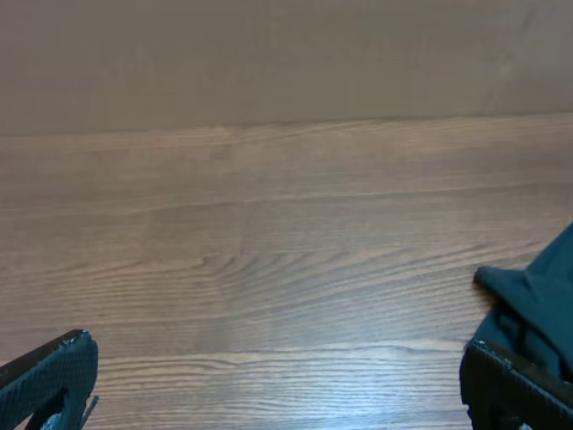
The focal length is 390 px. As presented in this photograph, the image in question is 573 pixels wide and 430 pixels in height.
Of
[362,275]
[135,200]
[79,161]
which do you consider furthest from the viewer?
[79,161]

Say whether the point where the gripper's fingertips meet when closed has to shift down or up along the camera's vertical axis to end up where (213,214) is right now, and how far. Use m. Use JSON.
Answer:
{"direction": "up", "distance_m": 0.035}

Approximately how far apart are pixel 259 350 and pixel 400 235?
0.237m

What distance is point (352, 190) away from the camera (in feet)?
1.858

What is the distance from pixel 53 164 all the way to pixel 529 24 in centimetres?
73.6

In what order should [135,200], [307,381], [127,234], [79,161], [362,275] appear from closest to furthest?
1. [307,381]
2. [362,275]
3. [127,234]
4. [135,200]
5. [79,161]

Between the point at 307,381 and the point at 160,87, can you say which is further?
the point at 160,87

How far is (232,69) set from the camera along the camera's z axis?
0.568 metres

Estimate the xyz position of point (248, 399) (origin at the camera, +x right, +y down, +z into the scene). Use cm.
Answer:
(-3.9, 19.0, 39.6)

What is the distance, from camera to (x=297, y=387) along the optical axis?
1.323 ft

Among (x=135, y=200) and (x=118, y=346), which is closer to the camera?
(x=118, y=346)

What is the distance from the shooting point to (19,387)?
6.8 centimetres

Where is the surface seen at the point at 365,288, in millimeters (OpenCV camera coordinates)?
(96, 89, 472)

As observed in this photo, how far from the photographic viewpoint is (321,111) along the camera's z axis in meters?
0.641

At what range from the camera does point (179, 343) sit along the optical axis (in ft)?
1.409

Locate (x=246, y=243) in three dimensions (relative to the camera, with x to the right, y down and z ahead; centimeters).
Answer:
(-5.3, 3.7, 51.0)

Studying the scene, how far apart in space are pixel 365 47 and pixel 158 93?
1.040ft

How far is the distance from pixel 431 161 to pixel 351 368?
0.347 meters

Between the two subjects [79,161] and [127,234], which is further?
[79,161]

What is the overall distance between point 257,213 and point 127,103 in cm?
27.6

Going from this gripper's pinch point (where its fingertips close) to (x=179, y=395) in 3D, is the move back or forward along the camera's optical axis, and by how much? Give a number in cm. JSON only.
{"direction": "forward", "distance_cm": 30.2}

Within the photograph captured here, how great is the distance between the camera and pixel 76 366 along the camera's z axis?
0.283 ft

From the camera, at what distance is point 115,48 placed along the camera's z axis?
52.6 centimetres

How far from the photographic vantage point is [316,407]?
0.391m

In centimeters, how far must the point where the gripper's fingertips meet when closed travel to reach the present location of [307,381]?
34.4

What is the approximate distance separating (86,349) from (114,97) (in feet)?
1.909

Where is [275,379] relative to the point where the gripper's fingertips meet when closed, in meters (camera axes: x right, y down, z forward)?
(-0.010, 0.140, 0.313)
